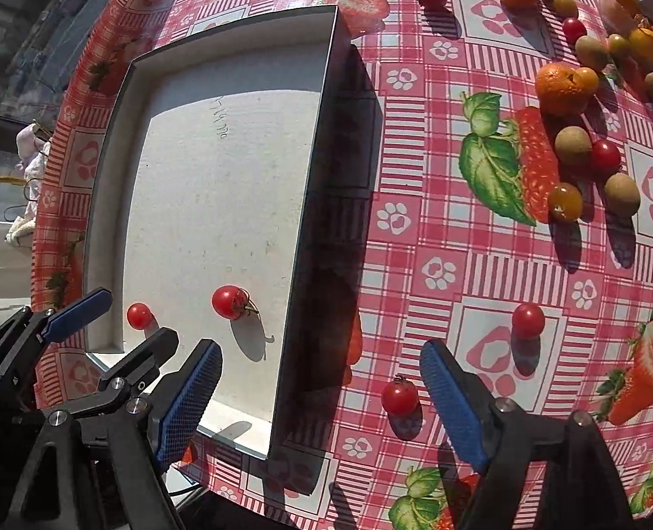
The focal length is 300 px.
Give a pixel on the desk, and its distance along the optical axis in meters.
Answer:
(426,233), 0.163 meters

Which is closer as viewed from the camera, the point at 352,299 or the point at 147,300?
the point at 352,299

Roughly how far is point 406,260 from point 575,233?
0.358 ft

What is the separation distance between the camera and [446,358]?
10.0cm

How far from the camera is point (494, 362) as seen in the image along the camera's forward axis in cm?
15.1

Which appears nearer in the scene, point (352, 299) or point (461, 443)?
point (461, 443)

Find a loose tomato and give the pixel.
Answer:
(400, 396)

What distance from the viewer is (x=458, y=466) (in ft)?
0.509

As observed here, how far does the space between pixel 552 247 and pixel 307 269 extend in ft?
0.476

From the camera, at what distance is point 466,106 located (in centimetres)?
15.3

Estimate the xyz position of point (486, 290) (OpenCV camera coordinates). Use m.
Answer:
(0.090, 0.014, 0.153)

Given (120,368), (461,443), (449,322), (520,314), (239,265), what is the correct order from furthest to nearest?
1. (239,265)
2. (449,322)
3. (520,314)
4. (120,368)
5. (461,443)

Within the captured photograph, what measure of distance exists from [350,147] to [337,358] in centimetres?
12.9

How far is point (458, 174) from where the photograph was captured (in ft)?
0.514

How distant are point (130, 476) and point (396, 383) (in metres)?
0.141

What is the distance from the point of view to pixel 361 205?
0.174 m

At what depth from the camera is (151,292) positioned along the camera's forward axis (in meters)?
0.220

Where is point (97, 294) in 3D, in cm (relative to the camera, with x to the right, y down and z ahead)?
(-14.8, 1.9, 15.5)

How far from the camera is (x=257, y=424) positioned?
19.0 centimetres
